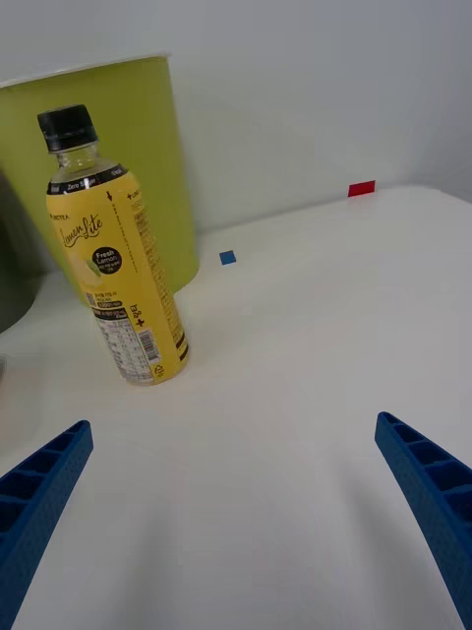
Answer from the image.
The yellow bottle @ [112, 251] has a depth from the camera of 0.254 metres.
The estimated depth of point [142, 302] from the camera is 0.280 metres.
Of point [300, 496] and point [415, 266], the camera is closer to point [300, 496].
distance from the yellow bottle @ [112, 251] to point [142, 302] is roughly 0.044 metres
